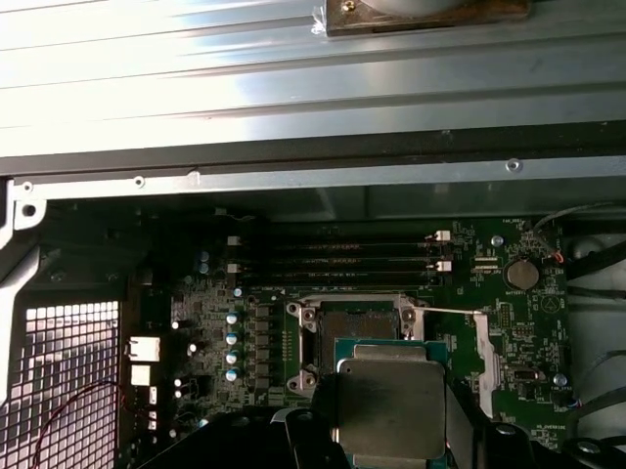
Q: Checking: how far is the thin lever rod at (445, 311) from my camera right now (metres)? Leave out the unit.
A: 0.269
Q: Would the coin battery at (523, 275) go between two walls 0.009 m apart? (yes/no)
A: No.
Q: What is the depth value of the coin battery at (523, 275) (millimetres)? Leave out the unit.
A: 259
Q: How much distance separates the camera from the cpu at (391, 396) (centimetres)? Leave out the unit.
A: 14.5
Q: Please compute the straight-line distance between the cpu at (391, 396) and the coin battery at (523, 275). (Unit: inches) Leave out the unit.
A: 6.5
